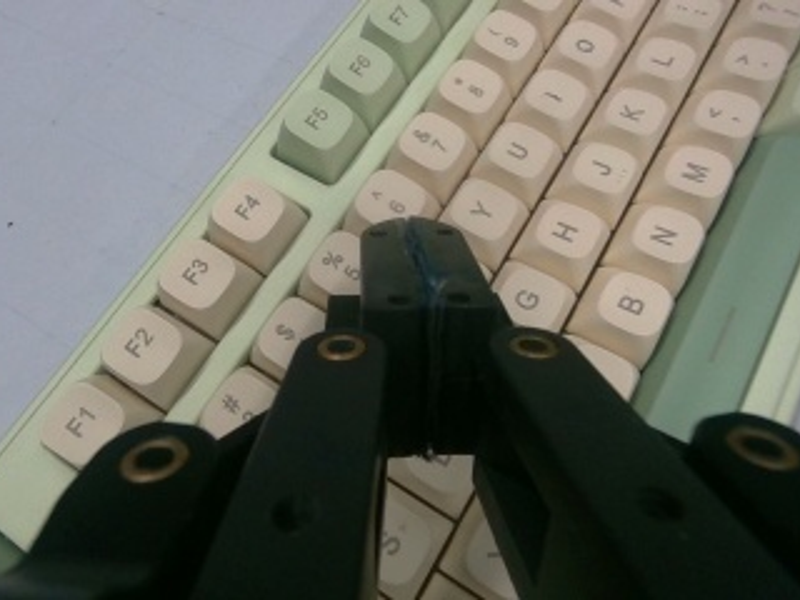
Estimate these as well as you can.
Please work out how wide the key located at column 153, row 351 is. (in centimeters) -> 1.9 cm
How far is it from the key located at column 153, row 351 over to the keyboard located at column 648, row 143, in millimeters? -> 123 mm
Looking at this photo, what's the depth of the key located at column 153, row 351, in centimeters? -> 11.4 cm
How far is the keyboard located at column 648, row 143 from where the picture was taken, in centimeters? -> 12.9 cm
